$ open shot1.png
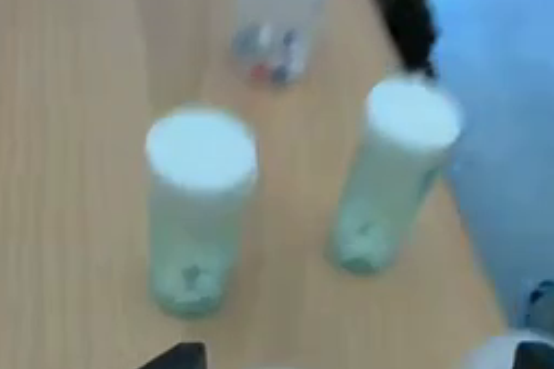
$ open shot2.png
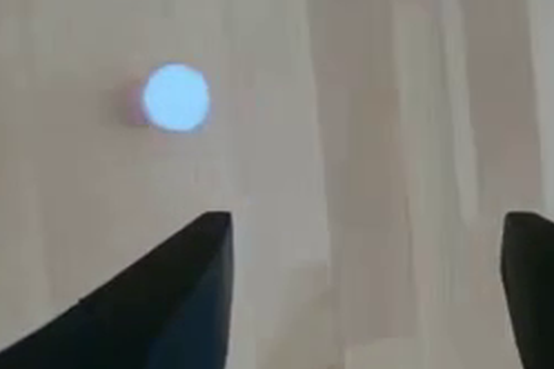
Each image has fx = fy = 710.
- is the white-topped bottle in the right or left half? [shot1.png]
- right
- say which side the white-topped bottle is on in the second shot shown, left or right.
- left
